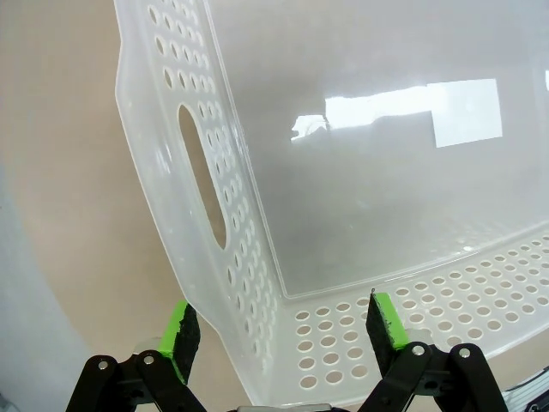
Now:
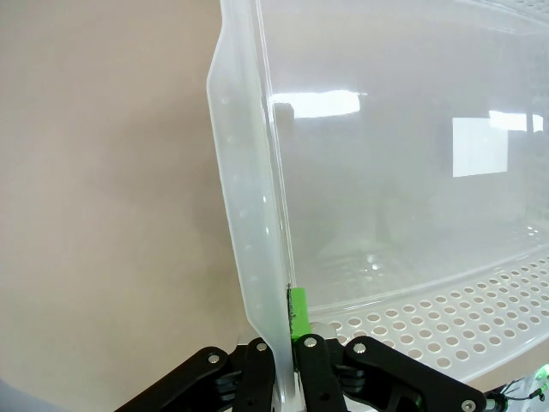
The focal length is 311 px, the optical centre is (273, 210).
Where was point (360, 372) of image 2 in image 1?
on the gripper
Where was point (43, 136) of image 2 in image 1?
[370, 171]
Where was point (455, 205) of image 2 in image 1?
out of view
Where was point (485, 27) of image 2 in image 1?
out of view
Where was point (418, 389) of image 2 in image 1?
on the gripper
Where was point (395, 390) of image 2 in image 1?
on the gripper
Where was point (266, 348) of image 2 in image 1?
on the gripper
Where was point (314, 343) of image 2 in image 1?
on the gripper
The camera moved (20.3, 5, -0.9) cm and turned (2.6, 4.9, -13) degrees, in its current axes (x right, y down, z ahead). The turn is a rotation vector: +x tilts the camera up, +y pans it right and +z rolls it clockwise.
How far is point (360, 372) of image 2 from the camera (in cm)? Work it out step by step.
Match in image 1: it moves with the camera, so can't triangulate
Depth ≈ 8.7 cm
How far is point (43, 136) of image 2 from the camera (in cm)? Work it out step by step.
Match in image 1: (370, 171)
Lens distortion: too large to triangulate
Depth ≈ 17.2 cm
